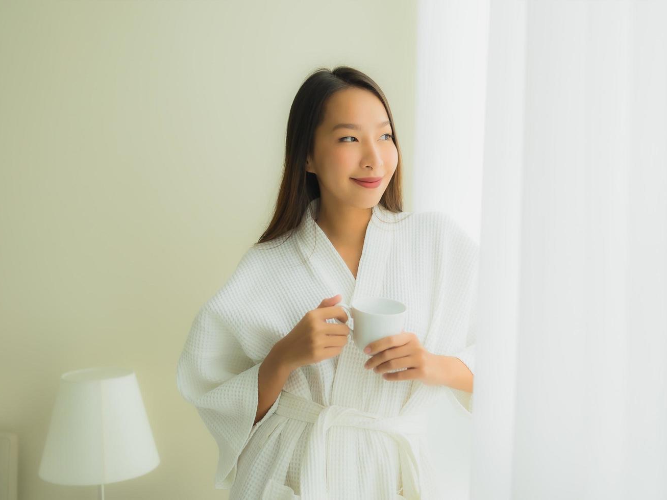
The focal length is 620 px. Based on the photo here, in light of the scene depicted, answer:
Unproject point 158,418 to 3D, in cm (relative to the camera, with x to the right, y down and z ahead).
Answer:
(-54, 52, 191)

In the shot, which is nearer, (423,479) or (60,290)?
(423,479)

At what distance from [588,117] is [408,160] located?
44.7 inches

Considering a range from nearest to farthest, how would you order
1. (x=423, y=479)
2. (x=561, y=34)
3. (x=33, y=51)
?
(x=561, y=34), (x=423, y=479), (x=33, y=51)

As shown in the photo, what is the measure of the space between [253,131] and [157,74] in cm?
33

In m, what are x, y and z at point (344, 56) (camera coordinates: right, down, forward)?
(0.03, -0.57, 1.80)

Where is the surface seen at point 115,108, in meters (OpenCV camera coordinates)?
(-0.65, -0.42, 1.85)

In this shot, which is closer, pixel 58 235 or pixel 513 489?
pixel 513 489

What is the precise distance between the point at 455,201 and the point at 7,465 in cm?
153

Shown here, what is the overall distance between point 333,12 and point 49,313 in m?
1.25

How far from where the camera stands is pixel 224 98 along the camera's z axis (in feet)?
6.04

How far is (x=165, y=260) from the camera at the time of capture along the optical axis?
6.18ft

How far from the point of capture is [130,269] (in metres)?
1.89

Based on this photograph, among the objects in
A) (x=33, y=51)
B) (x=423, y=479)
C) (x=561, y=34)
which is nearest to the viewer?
(x=561, y=34)

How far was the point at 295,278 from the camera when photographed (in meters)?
1.25

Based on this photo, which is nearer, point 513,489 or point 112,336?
point 513,489

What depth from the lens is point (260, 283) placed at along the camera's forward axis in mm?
1267

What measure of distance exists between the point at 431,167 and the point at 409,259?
1.75 ft

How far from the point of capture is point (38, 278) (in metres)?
1.89

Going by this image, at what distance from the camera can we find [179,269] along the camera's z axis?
1.89m

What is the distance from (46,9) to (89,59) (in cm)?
19

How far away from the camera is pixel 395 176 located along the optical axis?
53.5 inches

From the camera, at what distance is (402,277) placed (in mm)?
1224
